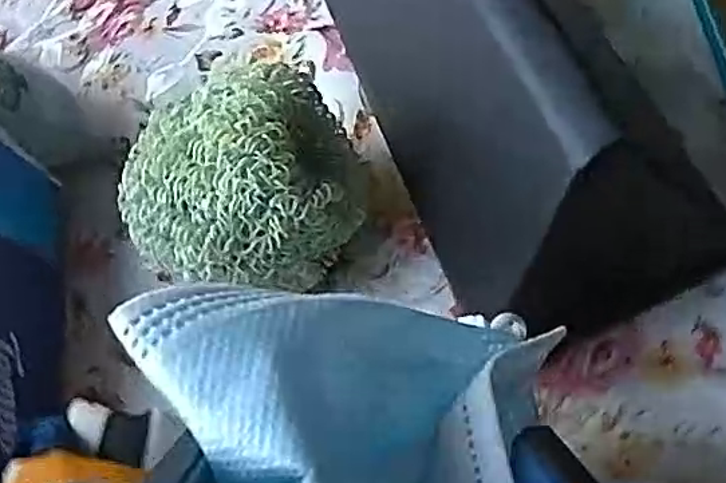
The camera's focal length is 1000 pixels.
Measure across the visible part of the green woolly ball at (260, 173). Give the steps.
Real size: about 5.9 cm
Endpoints: (127, 161), (366, 184)
Size in pixels = sqrt((366 - 127)^2 + (184 - 161)^2) = 240 px
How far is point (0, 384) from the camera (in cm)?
24.9
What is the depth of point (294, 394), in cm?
13.2
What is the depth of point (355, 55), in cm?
27.3
